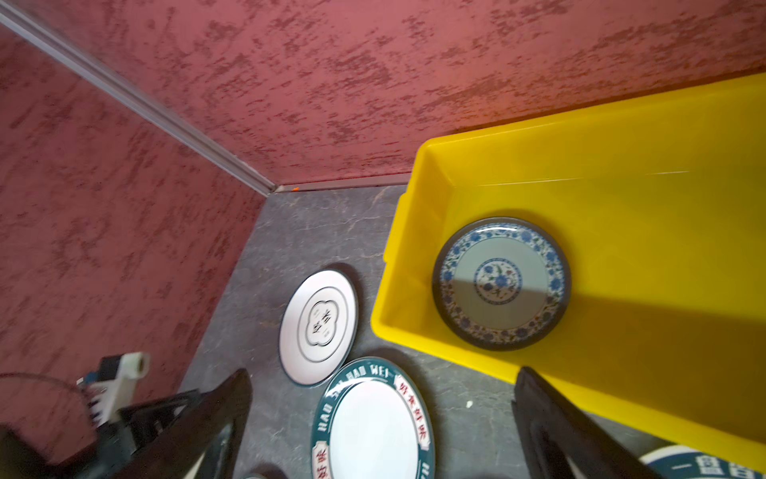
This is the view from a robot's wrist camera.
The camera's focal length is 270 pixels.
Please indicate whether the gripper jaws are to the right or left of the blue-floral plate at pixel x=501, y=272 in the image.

left

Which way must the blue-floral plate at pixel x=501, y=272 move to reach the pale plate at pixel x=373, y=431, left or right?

left

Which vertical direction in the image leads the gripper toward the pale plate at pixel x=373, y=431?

down

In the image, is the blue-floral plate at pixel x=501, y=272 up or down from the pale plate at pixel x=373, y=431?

up

